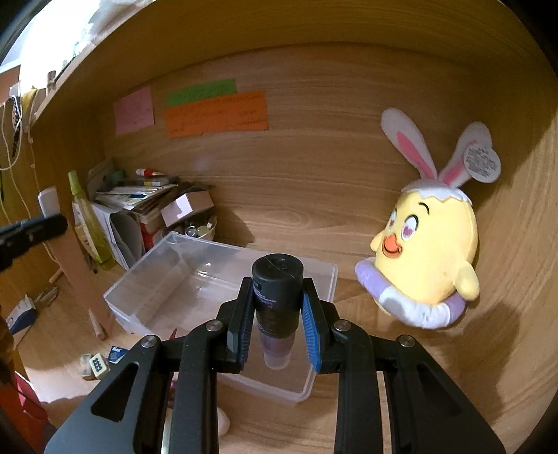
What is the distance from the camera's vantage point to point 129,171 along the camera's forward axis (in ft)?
1.406

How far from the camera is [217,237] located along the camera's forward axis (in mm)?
445

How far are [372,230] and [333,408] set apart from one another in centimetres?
28.0

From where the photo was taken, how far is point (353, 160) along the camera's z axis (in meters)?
0.294

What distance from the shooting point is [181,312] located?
0.924 ft

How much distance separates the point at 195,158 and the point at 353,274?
13.75 inches

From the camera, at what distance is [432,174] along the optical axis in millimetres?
216

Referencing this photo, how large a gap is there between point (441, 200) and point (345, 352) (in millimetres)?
209

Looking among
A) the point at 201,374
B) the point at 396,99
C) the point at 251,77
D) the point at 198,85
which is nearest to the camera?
the point at 201,374

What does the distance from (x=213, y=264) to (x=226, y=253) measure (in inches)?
1.63

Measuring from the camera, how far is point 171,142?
36.1 cm

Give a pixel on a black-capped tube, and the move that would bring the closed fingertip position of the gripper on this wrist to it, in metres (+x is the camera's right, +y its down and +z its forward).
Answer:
[277,279], offset (0.000, -0.014, -0.032)

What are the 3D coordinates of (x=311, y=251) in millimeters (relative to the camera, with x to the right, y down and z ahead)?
(69, 38, 399)

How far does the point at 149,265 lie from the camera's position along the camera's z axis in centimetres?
27.5

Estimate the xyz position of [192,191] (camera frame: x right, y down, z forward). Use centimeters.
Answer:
(-14.5, -7.0, 35.3)

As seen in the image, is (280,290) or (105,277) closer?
(280,290)

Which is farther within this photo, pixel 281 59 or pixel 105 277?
pixel 105 277

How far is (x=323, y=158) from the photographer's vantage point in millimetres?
308
